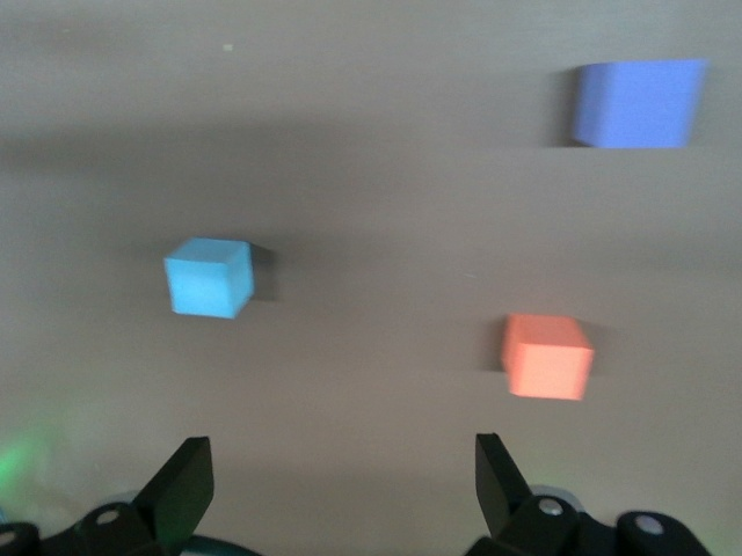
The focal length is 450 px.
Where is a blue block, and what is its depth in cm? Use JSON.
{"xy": [634, 104], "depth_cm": 32.2}
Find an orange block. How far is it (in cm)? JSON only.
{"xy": [547, 352], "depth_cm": 42.2}
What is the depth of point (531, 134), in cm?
39.5
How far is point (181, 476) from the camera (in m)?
0.125
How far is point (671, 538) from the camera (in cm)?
9.1
